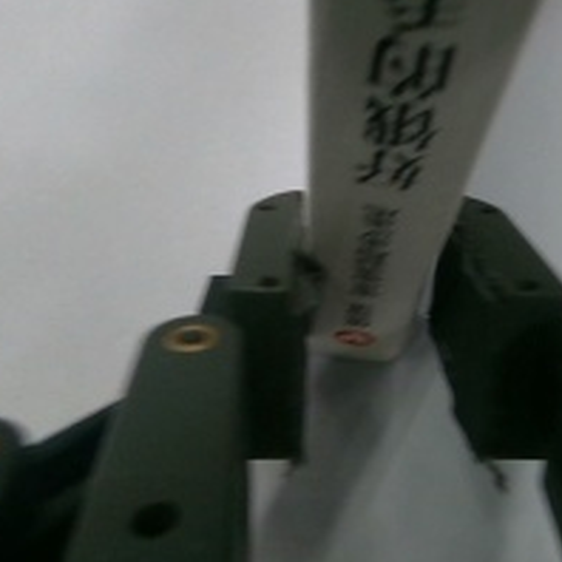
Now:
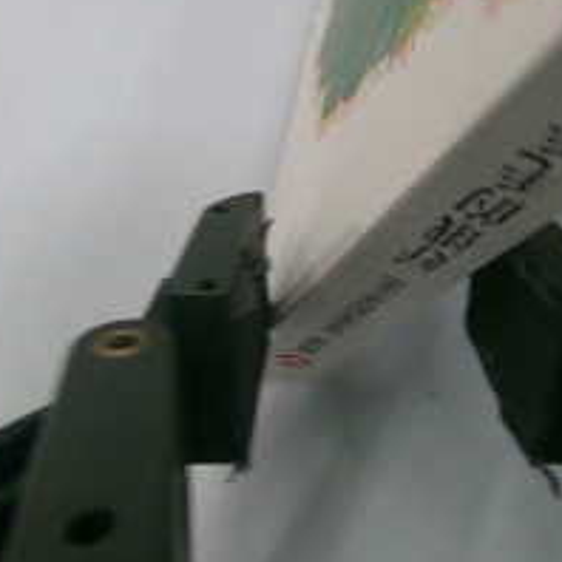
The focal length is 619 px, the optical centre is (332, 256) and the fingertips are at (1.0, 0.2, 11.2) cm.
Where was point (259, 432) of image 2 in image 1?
[310, 428]
